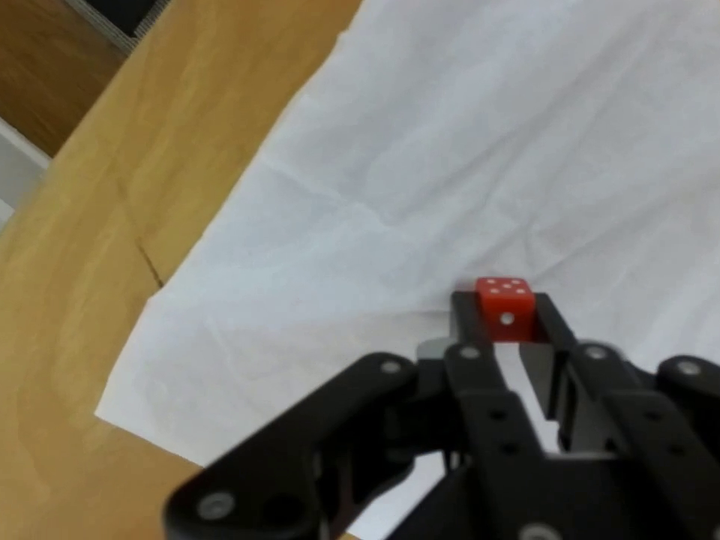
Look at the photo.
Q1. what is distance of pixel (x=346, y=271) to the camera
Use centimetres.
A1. The depth is 17.6 cm.

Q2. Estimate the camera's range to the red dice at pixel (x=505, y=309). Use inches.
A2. 6.0 in, roughly.

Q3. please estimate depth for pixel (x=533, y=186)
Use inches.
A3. That's 6.5 in.

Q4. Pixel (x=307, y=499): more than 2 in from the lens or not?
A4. Yes

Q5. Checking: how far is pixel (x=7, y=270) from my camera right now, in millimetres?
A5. About 184 mm.

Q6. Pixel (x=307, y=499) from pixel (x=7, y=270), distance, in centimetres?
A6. They're about 14.8 cm apart.

